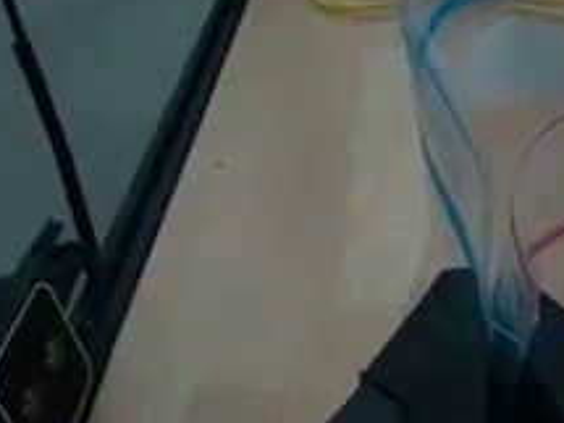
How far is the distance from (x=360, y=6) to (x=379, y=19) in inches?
0.77

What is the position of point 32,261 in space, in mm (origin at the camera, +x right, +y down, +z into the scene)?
(-77, 15, 282)

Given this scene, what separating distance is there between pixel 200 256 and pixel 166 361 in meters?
0.05

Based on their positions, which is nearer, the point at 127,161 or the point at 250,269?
the point at 250,269

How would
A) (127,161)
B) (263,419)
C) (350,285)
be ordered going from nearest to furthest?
1. (263,419)
2. (350,285)
3. (127,161)

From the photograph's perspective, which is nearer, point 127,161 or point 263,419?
point 263,419

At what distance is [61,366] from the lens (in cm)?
26.4

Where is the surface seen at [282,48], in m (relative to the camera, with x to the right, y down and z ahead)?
(0.001, -0.091, 0.473)

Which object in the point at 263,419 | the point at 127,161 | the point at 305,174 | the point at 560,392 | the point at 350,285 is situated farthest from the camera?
the point at 127,161

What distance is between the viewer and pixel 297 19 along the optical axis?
503mm

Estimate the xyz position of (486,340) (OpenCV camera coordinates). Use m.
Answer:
(0.020, 0.012, 0.081)

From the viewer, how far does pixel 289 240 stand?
1.107 feet

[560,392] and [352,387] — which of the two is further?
[352,387]

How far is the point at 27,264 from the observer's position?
0.28 meters

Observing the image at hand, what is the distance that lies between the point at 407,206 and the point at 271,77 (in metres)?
0.14

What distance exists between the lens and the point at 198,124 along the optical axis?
1.380 feet

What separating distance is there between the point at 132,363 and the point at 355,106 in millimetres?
176

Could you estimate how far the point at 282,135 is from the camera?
1.319ft

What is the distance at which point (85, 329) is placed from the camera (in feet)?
1.04

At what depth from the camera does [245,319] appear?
306 millimetres

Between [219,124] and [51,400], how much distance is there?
0.19 m

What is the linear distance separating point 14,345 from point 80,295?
0.09 m

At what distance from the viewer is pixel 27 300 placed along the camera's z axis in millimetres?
250
